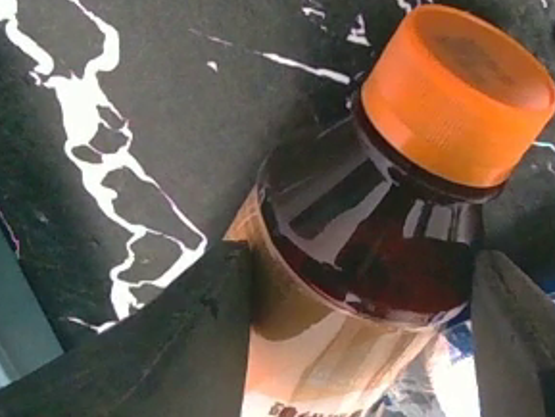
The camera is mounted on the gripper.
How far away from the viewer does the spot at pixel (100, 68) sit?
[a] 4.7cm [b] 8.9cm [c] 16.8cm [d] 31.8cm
c
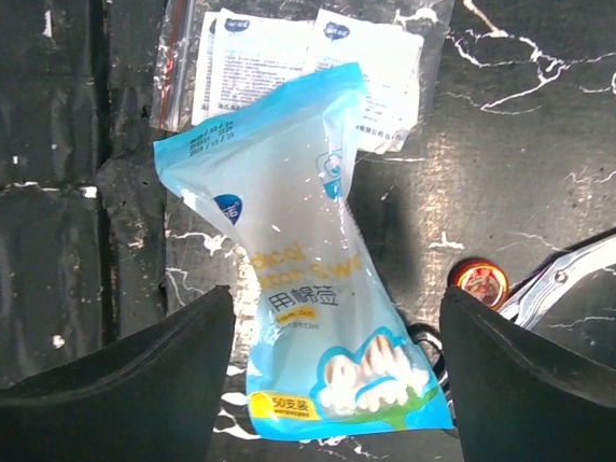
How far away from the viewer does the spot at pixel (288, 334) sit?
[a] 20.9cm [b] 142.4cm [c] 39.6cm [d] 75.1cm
a
